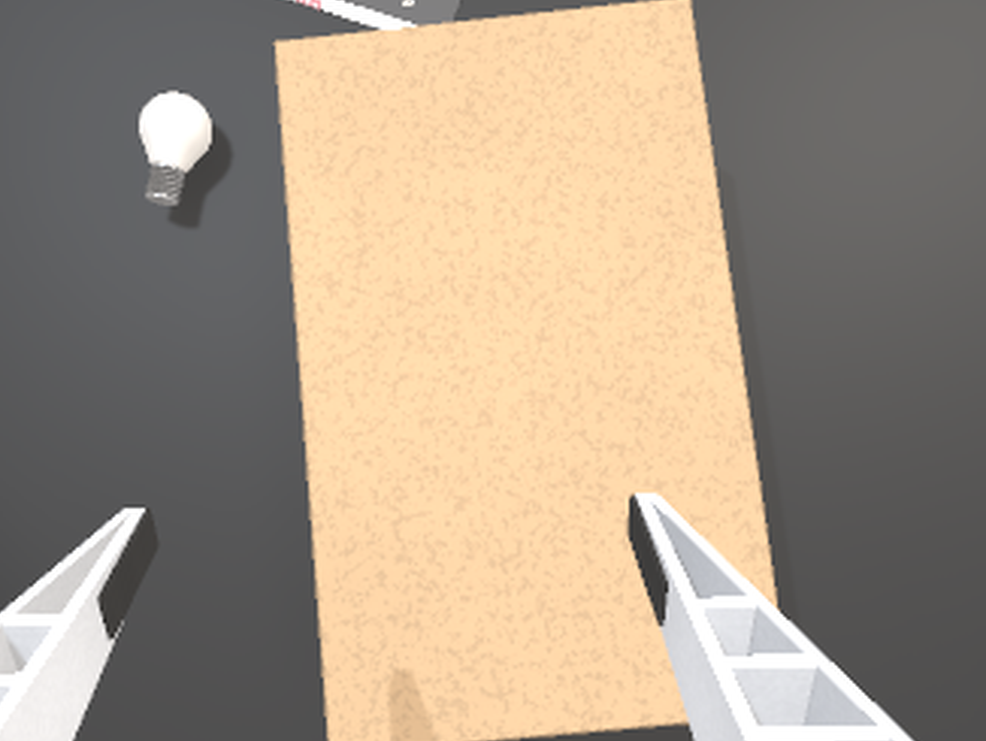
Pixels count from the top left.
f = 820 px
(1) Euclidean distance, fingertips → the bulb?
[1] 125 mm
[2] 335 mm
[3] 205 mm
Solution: 3
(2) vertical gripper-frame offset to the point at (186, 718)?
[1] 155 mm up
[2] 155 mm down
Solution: 2
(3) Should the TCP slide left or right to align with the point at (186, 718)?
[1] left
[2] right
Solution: 1
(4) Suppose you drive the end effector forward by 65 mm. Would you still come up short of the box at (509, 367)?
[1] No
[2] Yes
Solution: 2
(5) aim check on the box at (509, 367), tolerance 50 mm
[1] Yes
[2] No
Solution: 1
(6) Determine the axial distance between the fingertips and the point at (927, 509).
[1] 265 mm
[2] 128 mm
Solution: 2
